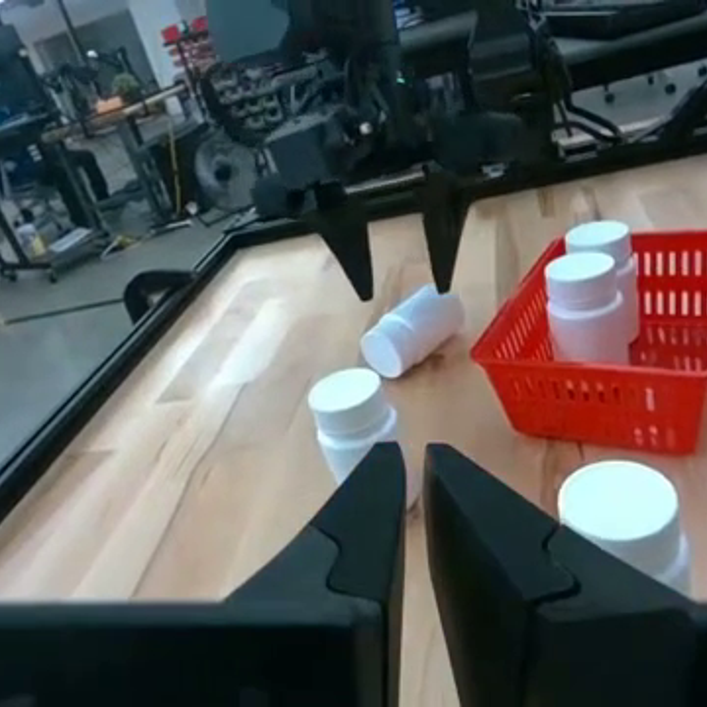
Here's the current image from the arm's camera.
Someone directly in front of the camera, looking back at it, wants to face the white cap at 582,271. Should they turn right or left?
=> Left.
Would you be wrong to say the white cap at 582,271 is in neither the centre nor the right of the picture?
=> Yes.
